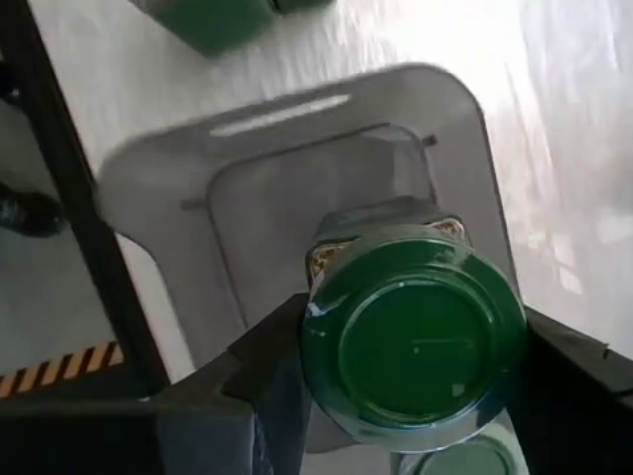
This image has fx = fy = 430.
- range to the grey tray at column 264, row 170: 0.233m
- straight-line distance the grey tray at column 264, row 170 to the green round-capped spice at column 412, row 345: 0.172m
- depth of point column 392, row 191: 0.228m
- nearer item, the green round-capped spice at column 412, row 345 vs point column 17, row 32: The green round-capped spice at column 412, row 345
